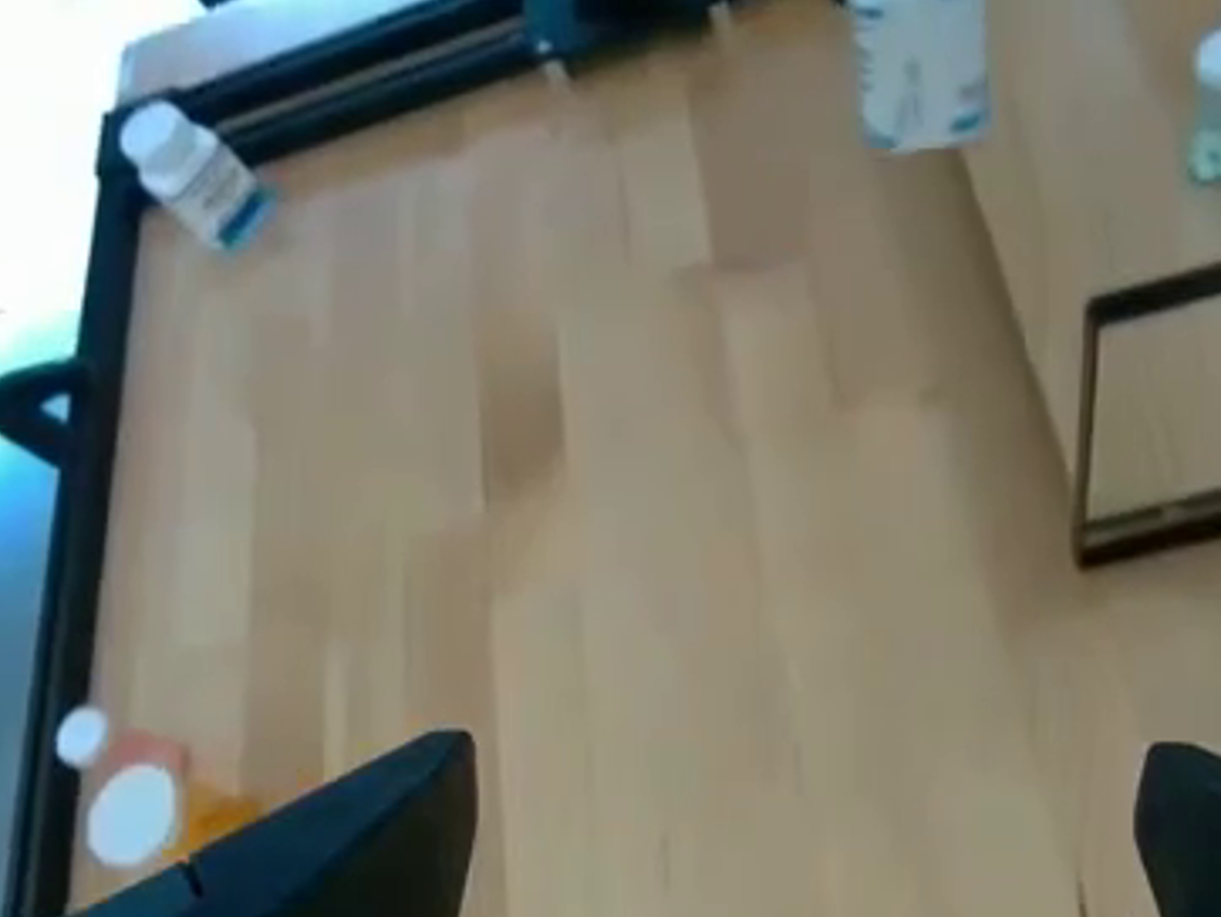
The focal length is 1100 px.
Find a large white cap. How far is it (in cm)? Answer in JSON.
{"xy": [136, 800], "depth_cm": 47.9}
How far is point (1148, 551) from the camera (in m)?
0.46
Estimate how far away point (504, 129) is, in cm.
67.2
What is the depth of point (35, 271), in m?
2.15
